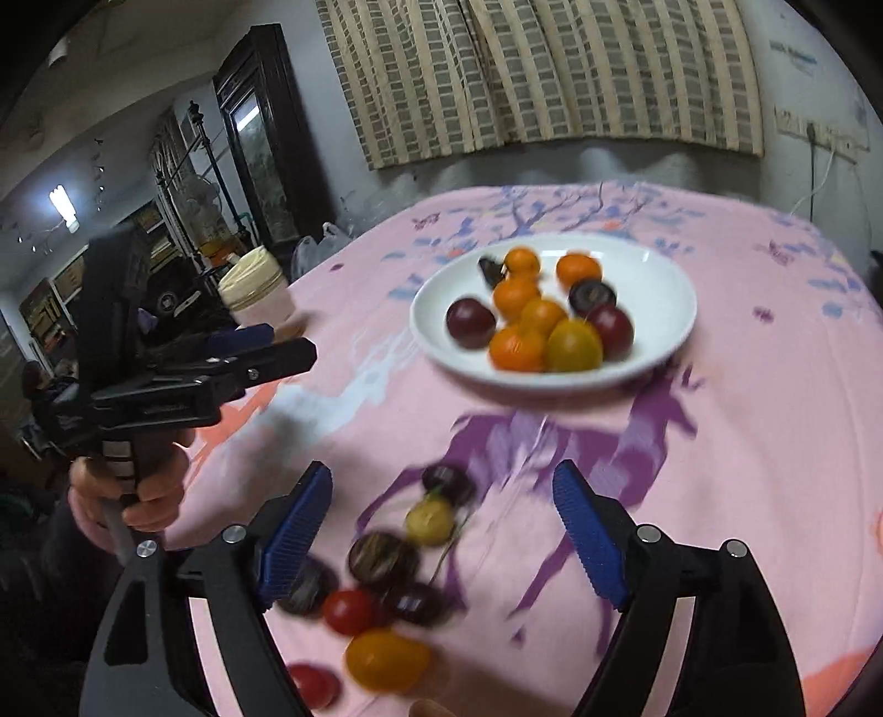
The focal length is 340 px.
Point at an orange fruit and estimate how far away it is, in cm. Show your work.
Position in the image: (516, 349)
Endpoints: (489, 347), (545, 351)
Size in the image = √((545 - 489)² + (351 - 347)²) = 56 px
True size ≈ 3.9 cm
Distance from the camera = focal length · true size / size in the image = 340 · 3.9 / 56 = 23.7 cm
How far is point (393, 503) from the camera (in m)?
0.201
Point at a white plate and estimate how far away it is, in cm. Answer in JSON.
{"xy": [654, 292], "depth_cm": 26.2}
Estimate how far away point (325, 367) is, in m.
0.336
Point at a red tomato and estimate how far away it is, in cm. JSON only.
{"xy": [351, 613], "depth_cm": 12.8}
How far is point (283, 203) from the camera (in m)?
1.415
